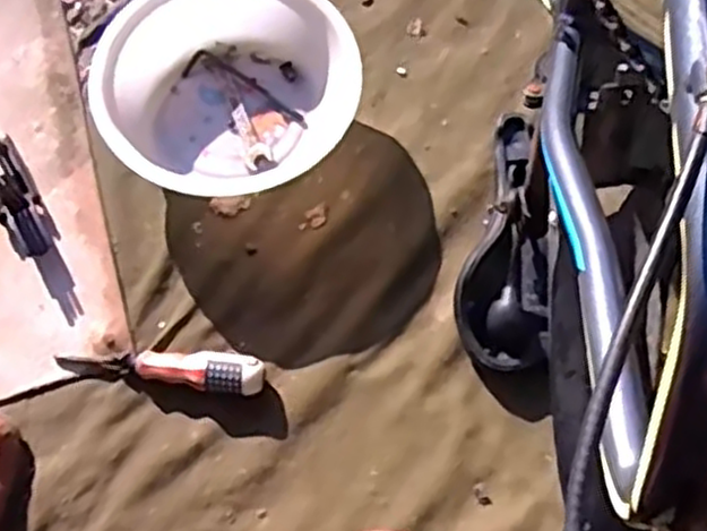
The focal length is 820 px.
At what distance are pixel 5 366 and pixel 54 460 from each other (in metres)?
0.10

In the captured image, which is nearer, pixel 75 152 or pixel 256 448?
pixel 256 448

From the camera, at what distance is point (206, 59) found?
84.1 centimetres

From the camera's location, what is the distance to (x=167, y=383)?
0.74 meters

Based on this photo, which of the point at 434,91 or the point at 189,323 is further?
the point at 434,91

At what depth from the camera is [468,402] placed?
29.22 inches

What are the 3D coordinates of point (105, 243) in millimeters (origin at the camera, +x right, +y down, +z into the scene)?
(-242, -21, 794)

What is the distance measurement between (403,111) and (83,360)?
39.9 cm

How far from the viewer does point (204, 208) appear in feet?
2.63

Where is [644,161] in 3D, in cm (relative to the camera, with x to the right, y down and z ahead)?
(18.5, -6.7, 53.4)

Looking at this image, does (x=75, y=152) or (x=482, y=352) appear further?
(x=75, y=152)

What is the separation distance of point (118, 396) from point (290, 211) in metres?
0.24

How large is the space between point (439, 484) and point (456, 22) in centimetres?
47.2

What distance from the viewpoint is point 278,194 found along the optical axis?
2.644 ft

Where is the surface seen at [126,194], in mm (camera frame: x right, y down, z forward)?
(-225, -70, 804)

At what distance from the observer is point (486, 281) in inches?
29.31

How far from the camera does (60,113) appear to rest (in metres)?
0.84

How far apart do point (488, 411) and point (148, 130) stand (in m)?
0.43

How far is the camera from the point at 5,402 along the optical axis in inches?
29.50

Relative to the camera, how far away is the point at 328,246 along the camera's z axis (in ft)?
2.62
